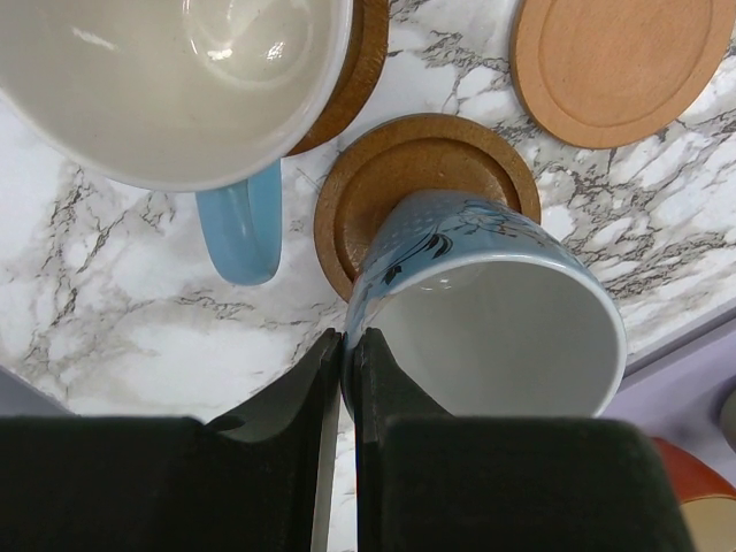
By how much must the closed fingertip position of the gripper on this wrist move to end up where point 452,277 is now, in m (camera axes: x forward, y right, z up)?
(0.066, 0.045, 0.020)

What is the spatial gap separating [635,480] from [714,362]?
299mm

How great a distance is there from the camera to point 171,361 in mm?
263

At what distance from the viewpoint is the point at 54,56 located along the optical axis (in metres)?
0.10

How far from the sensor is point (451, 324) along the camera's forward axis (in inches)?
7.99

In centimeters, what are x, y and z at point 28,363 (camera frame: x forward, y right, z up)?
(26.3, -20.3, -4.8)

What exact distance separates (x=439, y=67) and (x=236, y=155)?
0.408ft

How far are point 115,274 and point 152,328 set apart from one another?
1.42 inches

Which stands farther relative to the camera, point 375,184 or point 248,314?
point 248,314

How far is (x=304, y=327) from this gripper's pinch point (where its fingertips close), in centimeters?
11.0

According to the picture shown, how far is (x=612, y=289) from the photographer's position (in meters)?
0.25

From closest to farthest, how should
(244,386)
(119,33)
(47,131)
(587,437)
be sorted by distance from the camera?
1. (587,437)
2. (47,131)
3. (119,33)
4. (244,386)

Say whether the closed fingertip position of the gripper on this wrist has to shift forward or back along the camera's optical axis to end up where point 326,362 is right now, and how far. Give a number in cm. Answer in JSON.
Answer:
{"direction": "back", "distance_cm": 4.1}

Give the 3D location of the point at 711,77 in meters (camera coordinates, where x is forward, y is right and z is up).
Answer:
(0.193, 0.146, 0.088)

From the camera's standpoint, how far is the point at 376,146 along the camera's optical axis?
20.0cm

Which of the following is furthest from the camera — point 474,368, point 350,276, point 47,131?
point 350,276

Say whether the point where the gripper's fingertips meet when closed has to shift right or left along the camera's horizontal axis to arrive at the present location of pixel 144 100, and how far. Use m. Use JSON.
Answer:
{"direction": "left", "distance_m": 0.056}

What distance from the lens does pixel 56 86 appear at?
10.3cm

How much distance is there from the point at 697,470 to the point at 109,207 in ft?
1.15

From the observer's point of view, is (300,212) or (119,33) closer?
(119,33)

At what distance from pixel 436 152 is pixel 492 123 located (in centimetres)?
3.0

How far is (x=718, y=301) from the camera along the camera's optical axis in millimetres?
250

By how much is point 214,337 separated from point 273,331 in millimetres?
34

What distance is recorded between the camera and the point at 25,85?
3.85 inches

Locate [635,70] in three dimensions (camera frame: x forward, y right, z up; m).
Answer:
(0.192, 0.113, 0.091)

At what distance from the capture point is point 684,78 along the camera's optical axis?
0.633 feet
